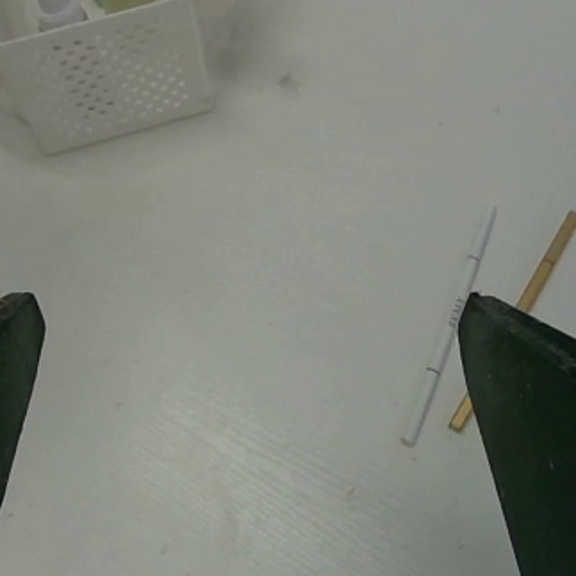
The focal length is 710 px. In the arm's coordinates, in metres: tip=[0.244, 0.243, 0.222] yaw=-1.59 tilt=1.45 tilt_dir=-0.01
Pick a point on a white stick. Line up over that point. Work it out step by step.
White stick: at (475, 254)
Going straight down, the gripper lands at: (288, 517)
Gap right in the image ≈ 0.110 m
Gap up in the image ≈ 0.139 m
Image right, in the arm's axes = (cos(yaw), sin(yaw)) = (cos(-1.59), sin(-1.59)) = (-0.019, -1.000)
Image up, in the arm's axes = (-sin(yaw), cos(yaw)) = (1.000, -0.019)
Move = gap right × image right + gap up × image up = 0.110 × (-0.019, -1.000) + 0.139 × (1.000, -0.019) = (0.137, -0.113) m
Goal = tip + move = (0.244, 0.243) + (0.137, -0.113) = (0.381, 0.130) m
Length of the move = √(0.137² + (-0.113)²) = 0.178 m
Lined up before the move (within 0.02 m)? 0.178 ≥ 0.02, so no
